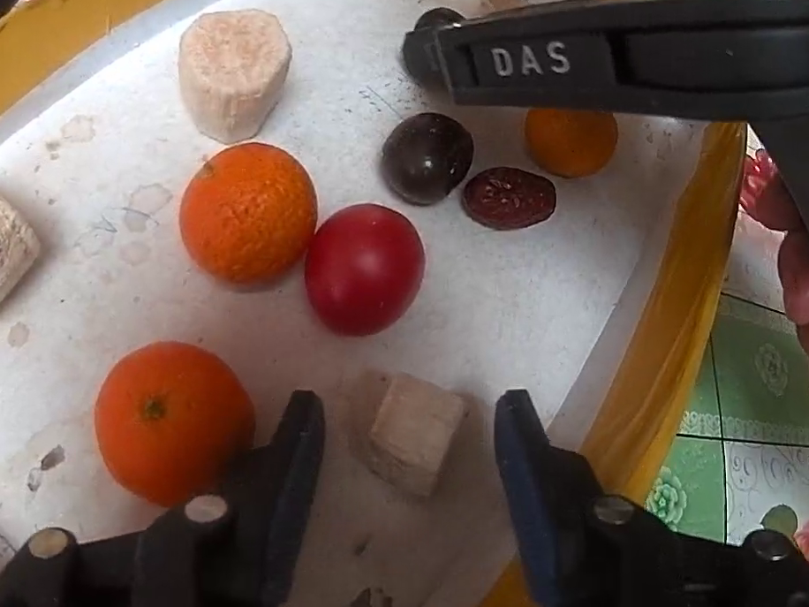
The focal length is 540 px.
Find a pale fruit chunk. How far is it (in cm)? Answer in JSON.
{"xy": [236, 56], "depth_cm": 13.2}
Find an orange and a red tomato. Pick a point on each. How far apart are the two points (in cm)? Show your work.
Orange: at (250, 204), depth ≈ 11.7 cm
Red tomato: at (363, 256), depth ≈ 12.3 cm
Difference across the image ≈ 2.8 cm
Depth difference = 12.3 - 11.7 = 0.6 cm
Total distance = sqrt(difference across the image^2 + depth difference^2) = sqrt(2.8^2 + 0.6^2) = 2.9 cm
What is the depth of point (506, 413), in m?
0.11
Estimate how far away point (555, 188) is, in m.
0.17
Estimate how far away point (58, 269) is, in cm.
12.3
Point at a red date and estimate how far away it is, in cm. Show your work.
Position in the image: (501, 196)
Edges: (508, 167), (508, 229)
Size in pixels = 229 - 167 = 62 px
Physical size ≈ 1.9 cm
Distance = focal length * physical size / size in pixels = 540 * 1.9 / 62 = 16.5 cm
